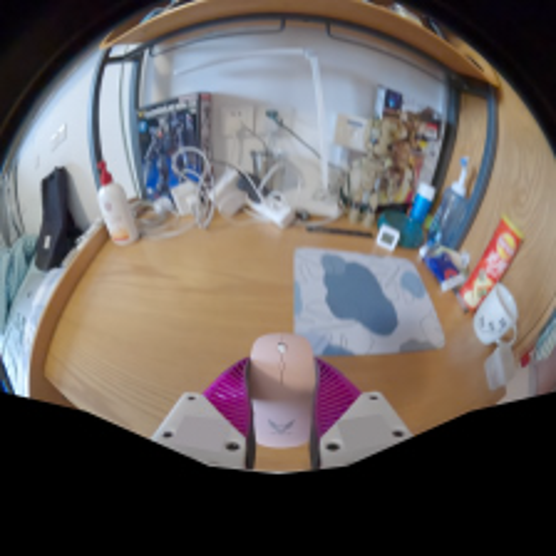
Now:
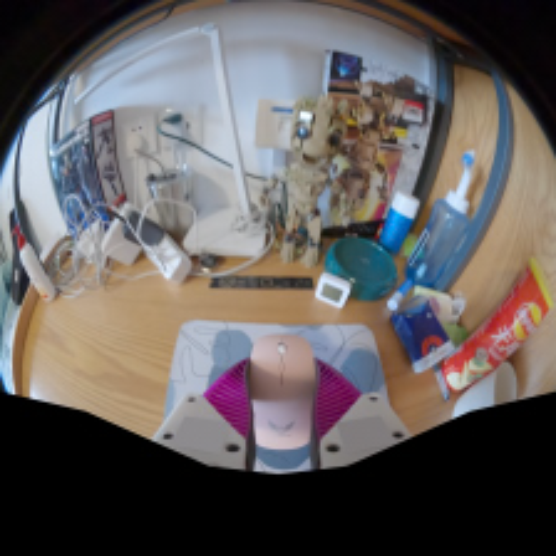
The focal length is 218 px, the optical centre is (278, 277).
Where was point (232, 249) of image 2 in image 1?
[317, 210]
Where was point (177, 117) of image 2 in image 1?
[274, 113]
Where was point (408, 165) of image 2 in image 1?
[427, 165]
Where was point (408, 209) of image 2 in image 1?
[428, 194]
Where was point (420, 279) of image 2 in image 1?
[438, 241]
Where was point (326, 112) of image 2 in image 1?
[387, 130]
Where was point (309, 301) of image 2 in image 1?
[372, 244]
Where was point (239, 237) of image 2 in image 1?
[320, 203]
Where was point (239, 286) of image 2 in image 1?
[327, 233]
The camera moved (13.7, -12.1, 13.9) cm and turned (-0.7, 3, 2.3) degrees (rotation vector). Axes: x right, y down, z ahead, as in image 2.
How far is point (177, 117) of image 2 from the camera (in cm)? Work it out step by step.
In image 1: (274, 113)
Lens distortion: too large to triangulate
Estimated depth ≈ 28.0 cm
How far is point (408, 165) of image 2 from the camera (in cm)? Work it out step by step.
In image 1: (427, 165)
Lens distortion: too large to triangulate
Estimated depth ≈ 29.2 cm
